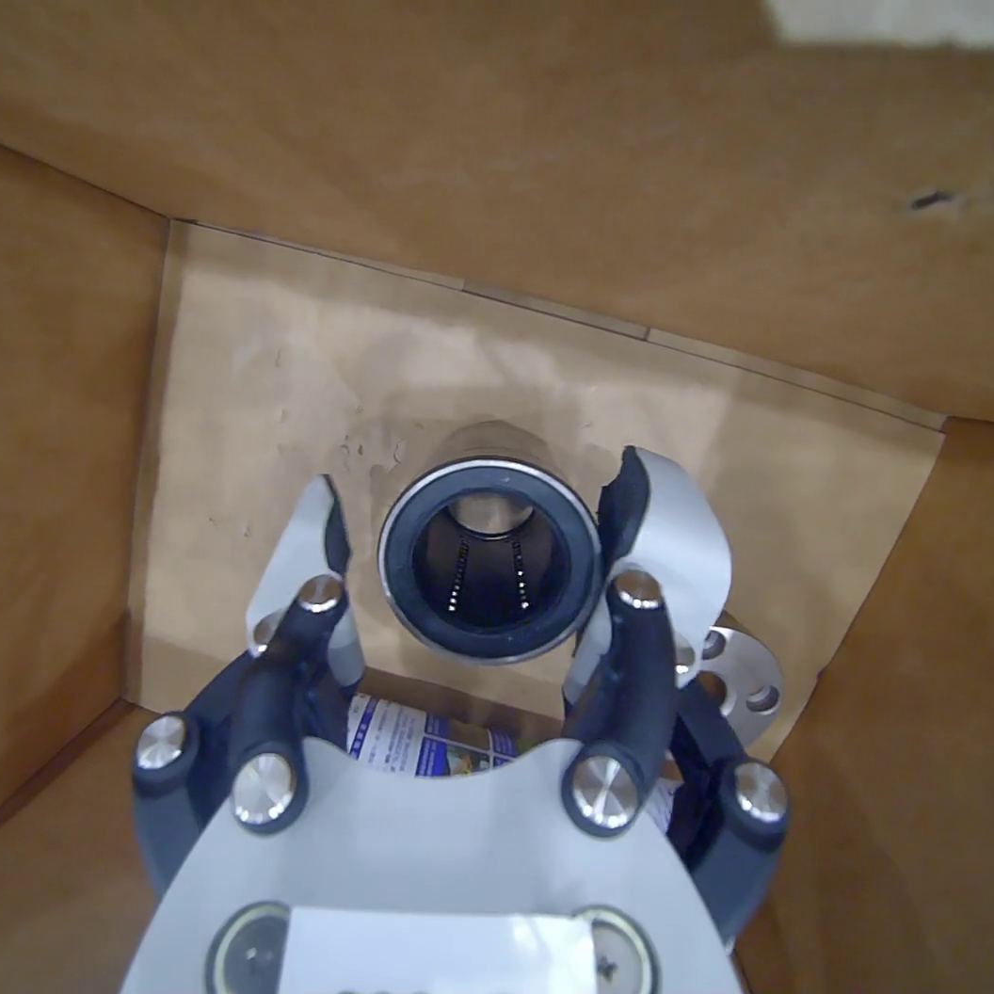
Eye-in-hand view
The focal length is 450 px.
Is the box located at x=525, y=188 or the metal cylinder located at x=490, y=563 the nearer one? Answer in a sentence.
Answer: When the box located at x=525, y=188 and the metal cylinder located at x=490, y=563 are compared by distance to the camera, the closer is the box.
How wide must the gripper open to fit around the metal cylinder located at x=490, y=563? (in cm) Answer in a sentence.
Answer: The real width of the metal cylinder located at x=490, y=563 is roughly 4.9 cm.
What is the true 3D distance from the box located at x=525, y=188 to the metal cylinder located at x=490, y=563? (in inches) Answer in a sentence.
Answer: distance from the box located at x=525, y=188 to the metal cylinder located at x=490, y=563 is roughly 3.6 in
